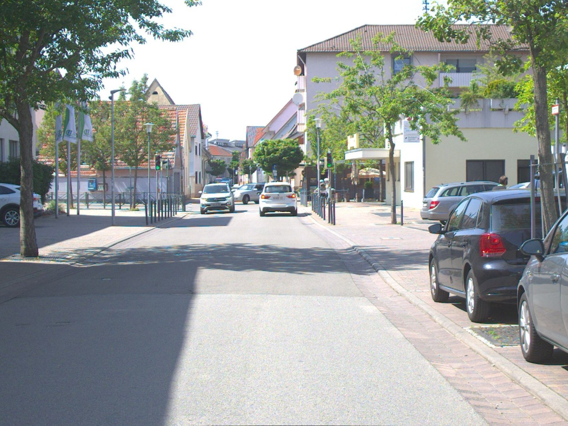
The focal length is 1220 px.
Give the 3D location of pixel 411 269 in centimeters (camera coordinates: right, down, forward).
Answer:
(221, 97, 2106)

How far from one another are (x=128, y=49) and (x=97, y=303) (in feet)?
37.6

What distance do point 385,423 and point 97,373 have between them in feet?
10.7

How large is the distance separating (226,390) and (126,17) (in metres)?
17.3

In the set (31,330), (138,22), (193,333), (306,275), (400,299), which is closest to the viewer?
(193,333)

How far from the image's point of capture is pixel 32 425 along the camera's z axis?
848 cm

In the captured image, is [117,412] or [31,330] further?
[31,330]

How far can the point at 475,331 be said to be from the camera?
12.9 metres

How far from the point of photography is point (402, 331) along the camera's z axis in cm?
1327

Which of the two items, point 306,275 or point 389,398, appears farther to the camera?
point 306,275

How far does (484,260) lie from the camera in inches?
521

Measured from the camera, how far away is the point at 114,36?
2513 centimetres

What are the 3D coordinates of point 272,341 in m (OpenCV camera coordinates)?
(-0.11, 1.30, 12.33)

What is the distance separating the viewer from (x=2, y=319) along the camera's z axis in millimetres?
15344

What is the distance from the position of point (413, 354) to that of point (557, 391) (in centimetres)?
243

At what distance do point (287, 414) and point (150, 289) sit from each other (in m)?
9.89

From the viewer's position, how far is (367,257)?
82.8ft

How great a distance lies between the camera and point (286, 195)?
56.9m

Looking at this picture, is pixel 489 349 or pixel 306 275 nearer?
pixel 489 349

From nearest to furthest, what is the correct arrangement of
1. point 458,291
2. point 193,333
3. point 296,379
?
point 296,379 → point 193,333 → point 458,291

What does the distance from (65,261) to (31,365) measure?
13.6 m

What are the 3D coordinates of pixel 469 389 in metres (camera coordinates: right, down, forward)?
(1.48, 1.40, 9.70)

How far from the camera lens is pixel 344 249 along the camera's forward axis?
89.4ft
